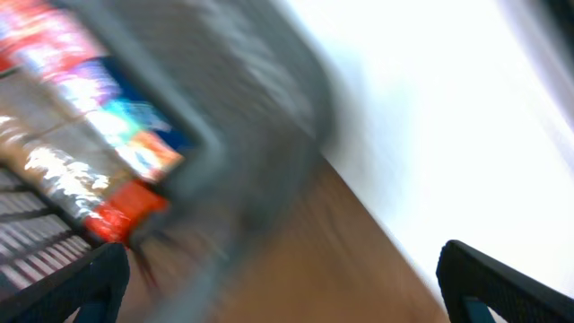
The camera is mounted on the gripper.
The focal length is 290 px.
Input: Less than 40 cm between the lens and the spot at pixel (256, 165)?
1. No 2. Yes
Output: 1
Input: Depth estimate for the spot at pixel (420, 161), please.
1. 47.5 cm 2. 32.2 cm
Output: 1
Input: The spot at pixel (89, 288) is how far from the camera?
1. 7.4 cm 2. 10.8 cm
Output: 1
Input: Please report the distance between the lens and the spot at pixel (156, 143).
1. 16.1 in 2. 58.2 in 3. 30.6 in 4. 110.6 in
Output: 1
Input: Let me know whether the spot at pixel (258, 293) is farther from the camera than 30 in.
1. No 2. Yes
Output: 1
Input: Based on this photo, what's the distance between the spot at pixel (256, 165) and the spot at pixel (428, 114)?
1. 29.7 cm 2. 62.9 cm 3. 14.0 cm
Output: 1
